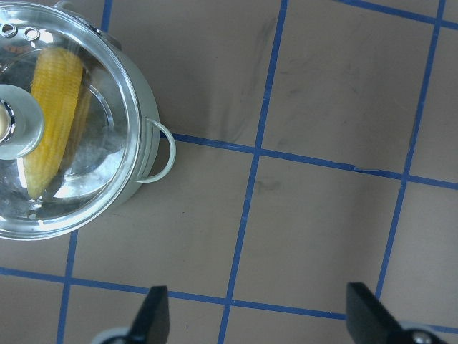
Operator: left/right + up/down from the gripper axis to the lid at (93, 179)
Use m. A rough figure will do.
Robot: left by 0.18 meters / up by 0.03 meters
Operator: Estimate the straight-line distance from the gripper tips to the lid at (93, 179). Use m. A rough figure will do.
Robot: 0.30 meters
